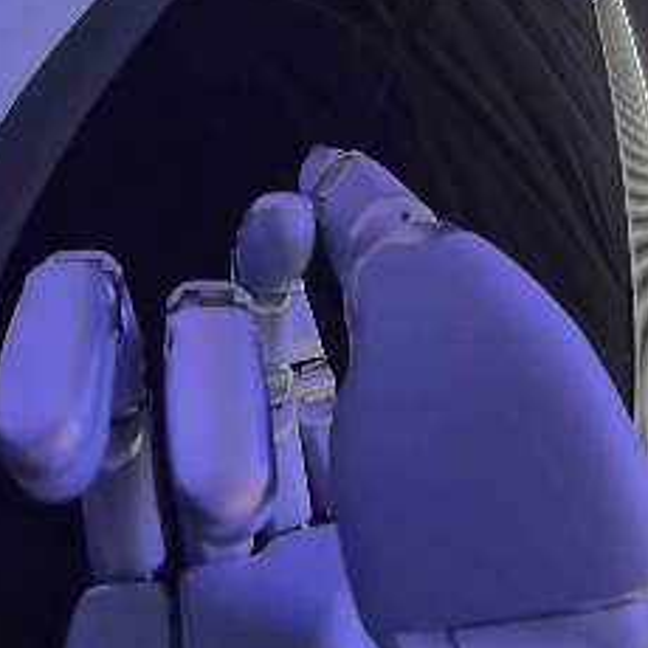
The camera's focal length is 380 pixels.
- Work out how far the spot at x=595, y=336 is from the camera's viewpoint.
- 108.9 centimeters.
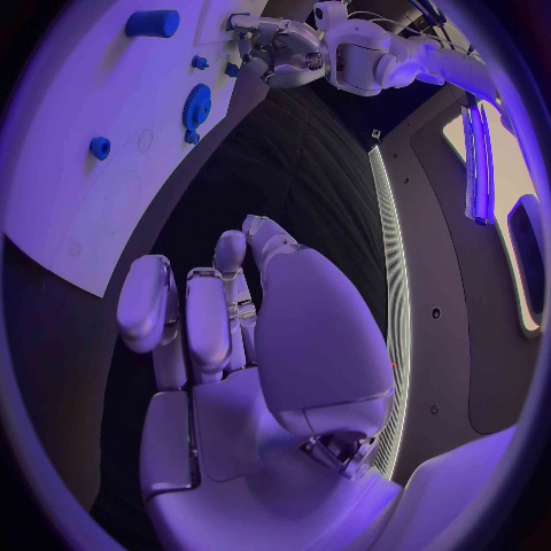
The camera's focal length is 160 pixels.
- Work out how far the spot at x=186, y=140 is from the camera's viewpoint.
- 19.3 centimeters.
